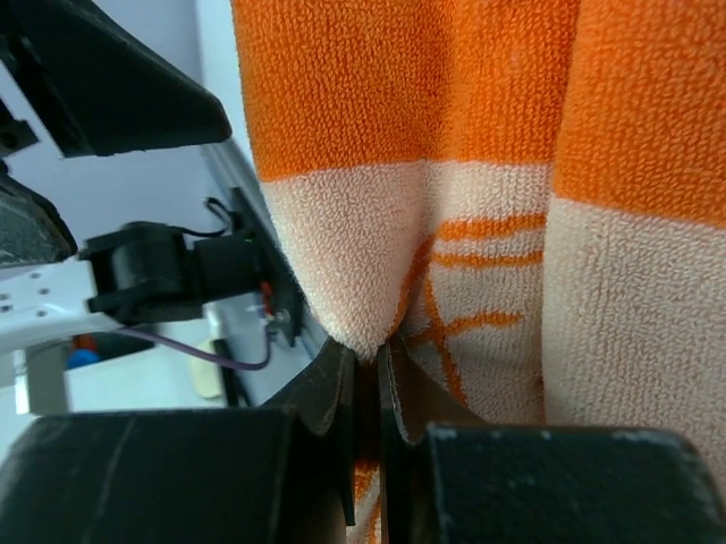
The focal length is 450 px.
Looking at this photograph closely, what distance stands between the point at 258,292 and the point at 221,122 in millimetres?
335

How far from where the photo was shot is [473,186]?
10.9cm

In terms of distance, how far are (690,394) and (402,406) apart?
63 mm

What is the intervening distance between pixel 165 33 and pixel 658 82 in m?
0.611

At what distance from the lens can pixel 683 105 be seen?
7.8cm

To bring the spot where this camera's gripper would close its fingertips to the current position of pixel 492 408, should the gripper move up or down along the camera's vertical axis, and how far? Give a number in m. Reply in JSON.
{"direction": "down", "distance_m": 0.019}

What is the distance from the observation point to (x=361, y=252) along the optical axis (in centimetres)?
11.4

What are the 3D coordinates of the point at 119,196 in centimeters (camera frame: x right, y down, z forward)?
(-37.1, -12.1, 65.0)

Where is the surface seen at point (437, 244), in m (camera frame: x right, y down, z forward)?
(0.017, -0.009, 0.119)

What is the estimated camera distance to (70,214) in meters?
0.633

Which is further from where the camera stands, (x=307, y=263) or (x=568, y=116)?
(x=307, y=263)

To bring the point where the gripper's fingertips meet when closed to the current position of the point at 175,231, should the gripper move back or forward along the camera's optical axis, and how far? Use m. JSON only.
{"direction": "forward", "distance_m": 0.257}

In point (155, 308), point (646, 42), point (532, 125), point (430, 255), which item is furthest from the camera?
point (155, 308)

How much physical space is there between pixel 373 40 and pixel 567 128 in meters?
0.049

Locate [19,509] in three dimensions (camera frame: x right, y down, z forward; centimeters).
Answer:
(-2.4, 1.6, 3.0)

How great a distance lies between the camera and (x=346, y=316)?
11.7cm

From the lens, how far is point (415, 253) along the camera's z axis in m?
0.121

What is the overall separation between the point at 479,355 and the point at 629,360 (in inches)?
1.47

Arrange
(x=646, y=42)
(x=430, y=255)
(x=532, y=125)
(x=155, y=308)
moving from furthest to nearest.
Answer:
(x=155, y=308) > (x=430, y=255) > (x=532, y=125) > (x=646, y=42)

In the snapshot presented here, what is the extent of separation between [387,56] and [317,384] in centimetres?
7.7

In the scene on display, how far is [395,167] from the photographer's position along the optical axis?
0.369ft

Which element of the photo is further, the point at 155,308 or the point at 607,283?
the point at 155,308

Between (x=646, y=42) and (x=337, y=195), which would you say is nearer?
(x=646, y=42)

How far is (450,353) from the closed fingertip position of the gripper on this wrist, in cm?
3.4

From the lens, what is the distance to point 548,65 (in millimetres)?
93

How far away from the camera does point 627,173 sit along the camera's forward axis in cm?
8.5

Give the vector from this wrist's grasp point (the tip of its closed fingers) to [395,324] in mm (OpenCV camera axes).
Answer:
(8, -5, -27)
